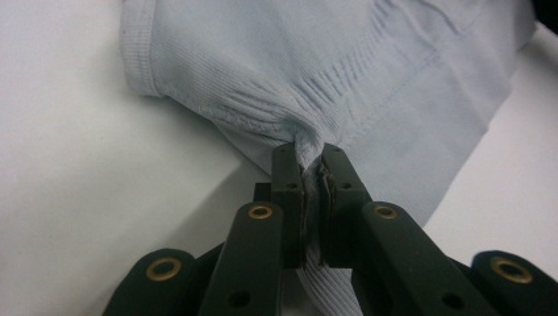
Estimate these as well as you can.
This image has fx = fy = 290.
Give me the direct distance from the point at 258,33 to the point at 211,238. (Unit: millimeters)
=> Around 97 mm
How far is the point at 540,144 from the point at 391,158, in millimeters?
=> Around 137 mm
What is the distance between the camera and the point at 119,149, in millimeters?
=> Around 111 mm
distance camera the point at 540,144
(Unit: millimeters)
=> Around 203 mm
